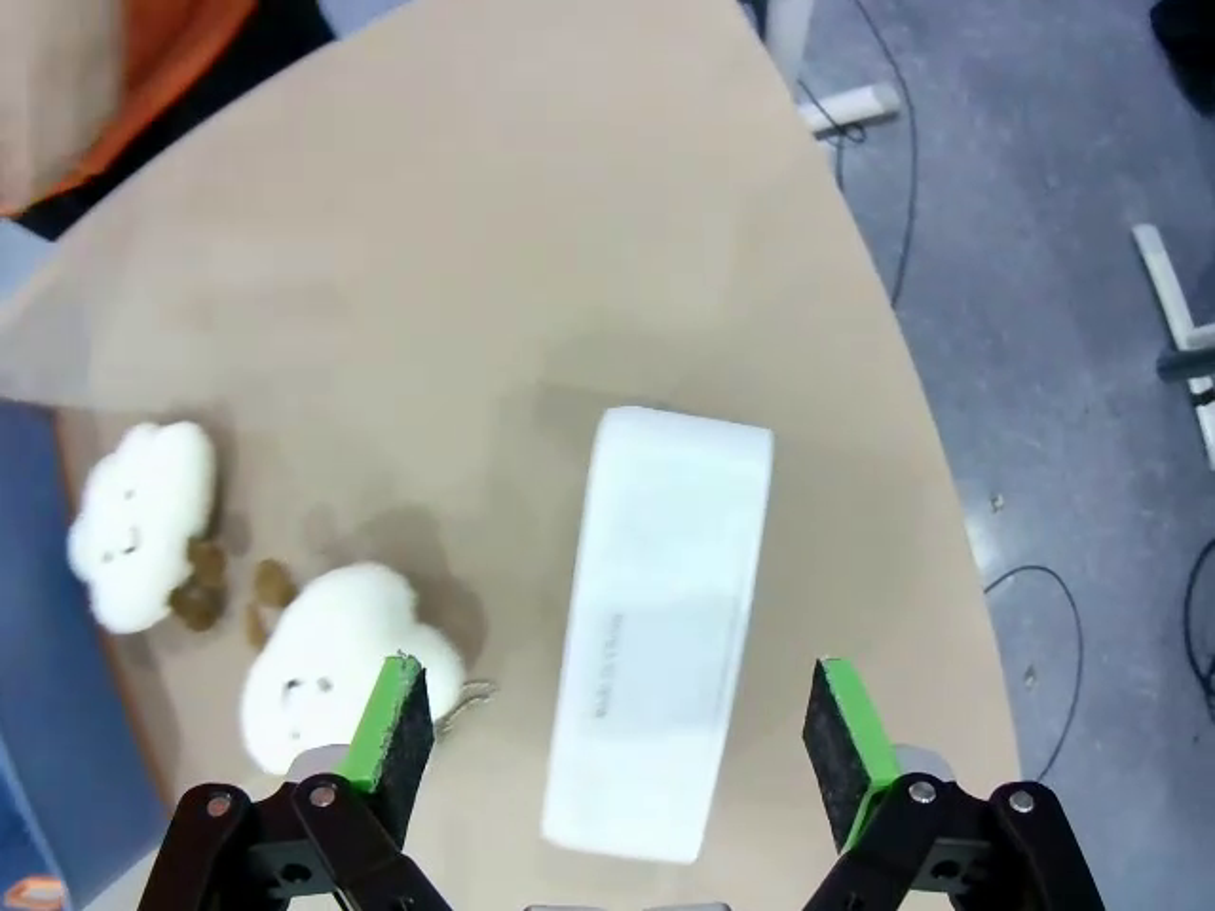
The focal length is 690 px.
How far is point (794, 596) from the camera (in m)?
0.236
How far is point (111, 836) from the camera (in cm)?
22.6
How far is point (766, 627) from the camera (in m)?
0.238
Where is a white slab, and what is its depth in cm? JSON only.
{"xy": [657, 627], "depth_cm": 17.9}
